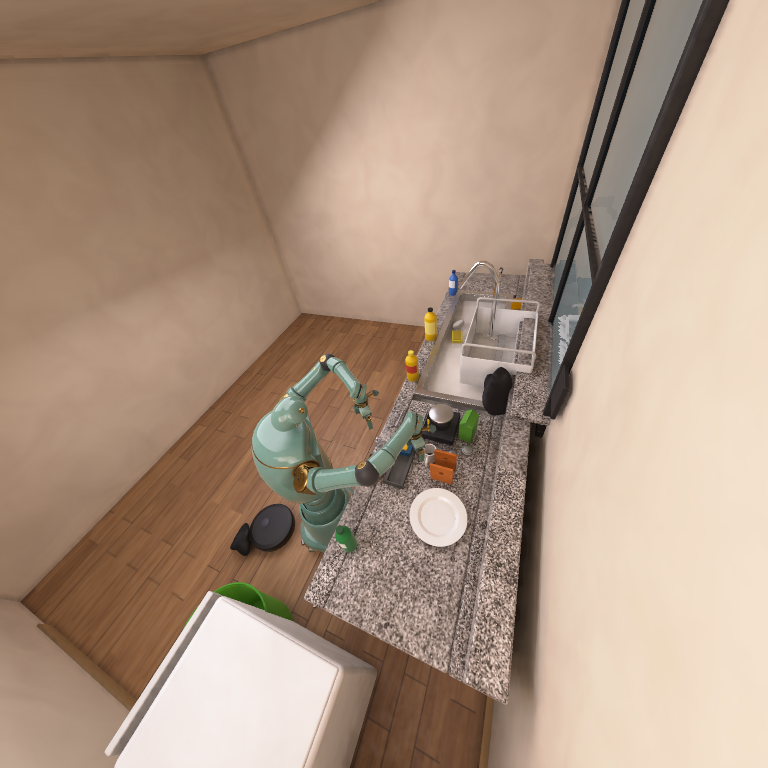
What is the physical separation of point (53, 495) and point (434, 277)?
3.91 m

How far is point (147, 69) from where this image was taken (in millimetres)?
2345

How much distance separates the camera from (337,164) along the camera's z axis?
291.8cm

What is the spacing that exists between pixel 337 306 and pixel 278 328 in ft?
2.93

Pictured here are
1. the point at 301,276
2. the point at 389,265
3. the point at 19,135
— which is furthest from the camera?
the point at 301,276

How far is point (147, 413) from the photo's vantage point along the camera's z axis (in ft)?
9.18

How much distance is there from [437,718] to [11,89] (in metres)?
4.31

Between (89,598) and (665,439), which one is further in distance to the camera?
(89,598)

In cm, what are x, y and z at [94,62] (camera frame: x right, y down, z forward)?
(-202.7, -225.1, 207.0)

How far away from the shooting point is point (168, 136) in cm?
255.7

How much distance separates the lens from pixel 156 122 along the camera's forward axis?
2.46 meters

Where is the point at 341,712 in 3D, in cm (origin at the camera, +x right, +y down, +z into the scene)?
(-16.5, 127.5, 114.8)

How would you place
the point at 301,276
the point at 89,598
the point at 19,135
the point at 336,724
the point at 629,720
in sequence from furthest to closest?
1. the point at 301,276
2. the point at 89,598
3. the point at 19,135
4. the point at 336,724
5. the point at 629,720

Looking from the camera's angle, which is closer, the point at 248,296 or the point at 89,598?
the point at 89,598

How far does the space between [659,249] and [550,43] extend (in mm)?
2374

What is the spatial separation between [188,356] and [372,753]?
3.31 m

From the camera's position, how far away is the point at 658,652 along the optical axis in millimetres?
409

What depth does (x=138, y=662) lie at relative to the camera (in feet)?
6.11

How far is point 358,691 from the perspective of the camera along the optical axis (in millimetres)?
1336

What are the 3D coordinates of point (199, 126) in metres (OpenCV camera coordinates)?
(-1.729, -2.414, 2.771)

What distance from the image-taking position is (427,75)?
2.24 metres

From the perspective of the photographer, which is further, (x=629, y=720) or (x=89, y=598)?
(x=89, y=598)

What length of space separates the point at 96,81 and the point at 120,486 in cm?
315.8
